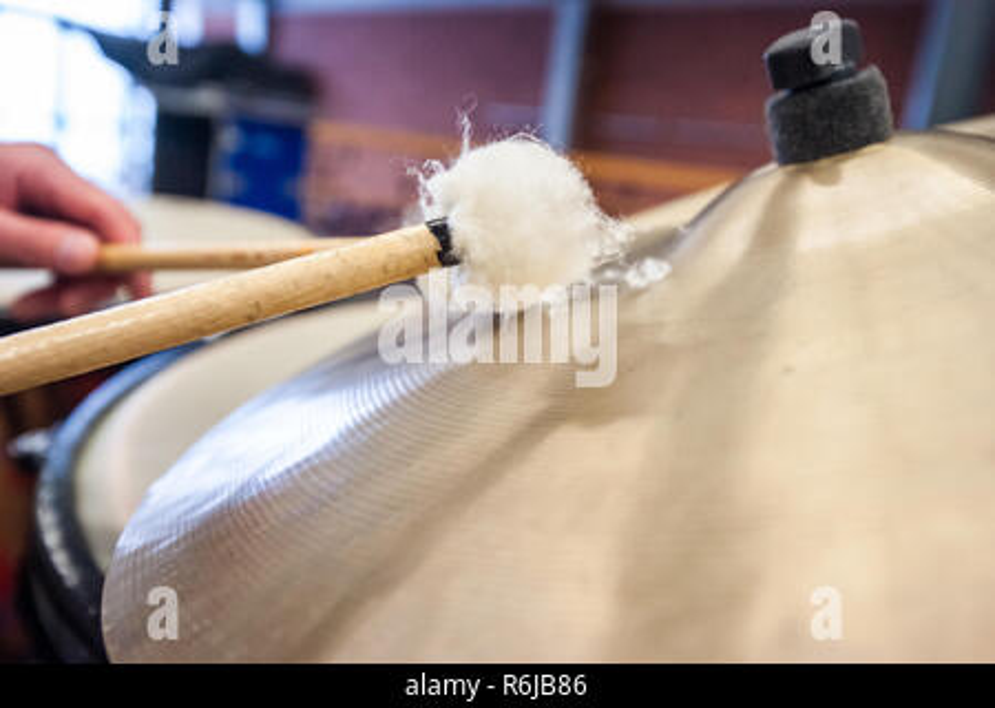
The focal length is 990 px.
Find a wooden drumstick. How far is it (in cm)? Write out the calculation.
Pixel: (206, 255)
Edge pixels: (98, 259), (354, 242)
Apparent span = √((354 - 98)² + (259 - 242)²) = 257 px
Real span ≈ 17.0 cm
Distance = focal length · real span / apparent span = 990 · 17.0 / 257 = 65.5 cm
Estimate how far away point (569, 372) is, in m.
0.495
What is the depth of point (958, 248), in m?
0.468
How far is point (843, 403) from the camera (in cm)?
43.1
